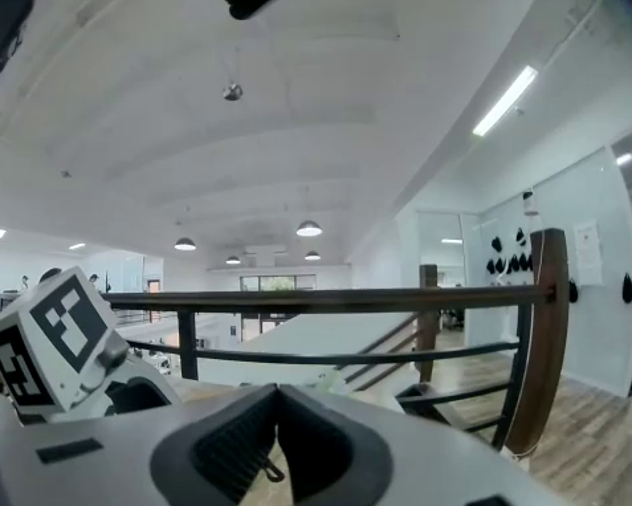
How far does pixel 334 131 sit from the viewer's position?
3.340 metres

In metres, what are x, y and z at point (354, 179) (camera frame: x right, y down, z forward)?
(0.920, -1.734, 4.699)

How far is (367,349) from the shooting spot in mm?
1994

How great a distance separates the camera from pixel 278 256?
7.173 m

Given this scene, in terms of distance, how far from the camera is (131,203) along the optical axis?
4166 millimetres

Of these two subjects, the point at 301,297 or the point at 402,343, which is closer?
the point at 301,297

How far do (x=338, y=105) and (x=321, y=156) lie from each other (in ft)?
4.008

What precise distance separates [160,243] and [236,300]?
21.189ft

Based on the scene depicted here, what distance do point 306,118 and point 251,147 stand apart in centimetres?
116.4

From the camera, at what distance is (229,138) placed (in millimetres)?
3149

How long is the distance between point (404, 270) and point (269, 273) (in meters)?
5.143

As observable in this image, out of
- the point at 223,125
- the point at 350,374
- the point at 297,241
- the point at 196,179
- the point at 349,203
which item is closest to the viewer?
the point at 350,374

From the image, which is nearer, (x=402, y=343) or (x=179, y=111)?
(x=402, y=343)

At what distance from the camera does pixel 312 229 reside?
4.260 m

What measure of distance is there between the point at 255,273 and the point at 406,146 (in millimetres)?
6328

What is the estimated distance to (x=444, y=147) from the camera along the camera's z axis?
155.4cm

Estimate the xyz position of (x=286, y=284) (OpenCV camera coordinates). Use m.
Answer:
(-1.063, 1.142, 7.197)

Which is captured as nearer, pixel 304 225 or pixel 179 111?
pixel 179 111

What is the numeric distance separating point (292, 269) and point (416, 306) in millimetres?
6617

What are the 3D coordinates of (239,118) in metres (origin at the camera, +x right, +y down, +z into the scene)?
(-1.134, -2.202, 2.803)

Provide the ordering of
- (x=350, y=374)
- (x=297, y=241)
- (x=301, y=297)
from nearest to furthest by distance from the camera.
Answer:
(x=301, y=297) < (x=350, y=374) < (x=297, y=241)

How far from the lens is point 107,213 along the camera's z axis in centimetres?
367.4

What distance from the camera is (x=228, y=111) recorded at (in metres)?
2.629
